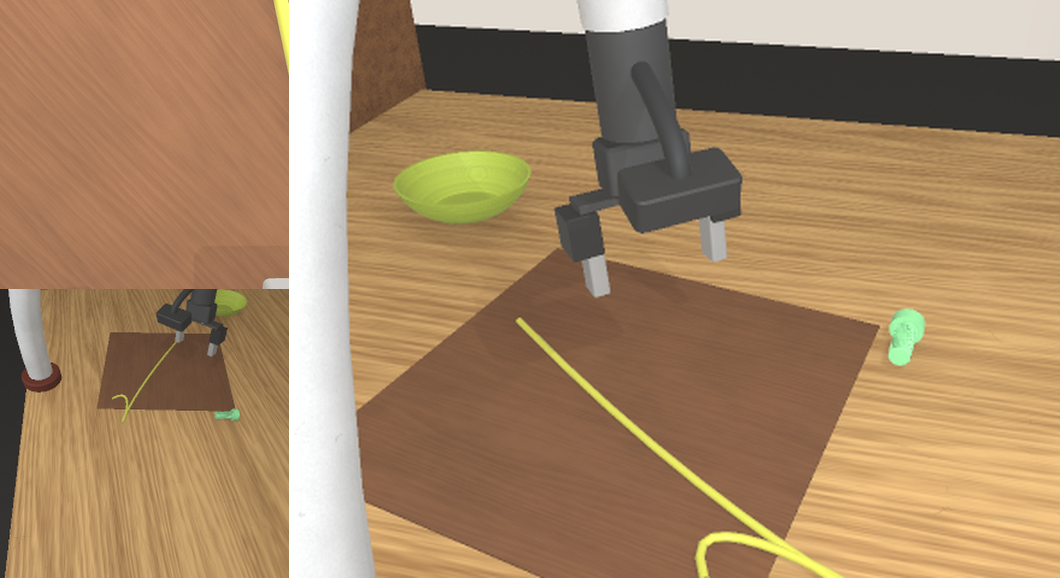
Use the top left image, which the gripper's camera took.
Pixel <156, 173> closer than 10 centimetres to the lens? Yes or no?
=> No.
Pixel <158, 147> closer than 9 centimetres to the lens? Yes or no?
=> No.
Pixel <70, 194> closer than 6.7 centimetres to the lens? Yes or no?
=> No.
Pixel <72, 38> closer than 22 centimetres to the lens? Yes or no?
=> Yes.
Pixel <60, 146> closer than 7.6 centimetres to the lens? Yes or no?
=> No.
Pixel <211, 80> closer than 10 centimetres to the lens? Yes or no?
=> No.
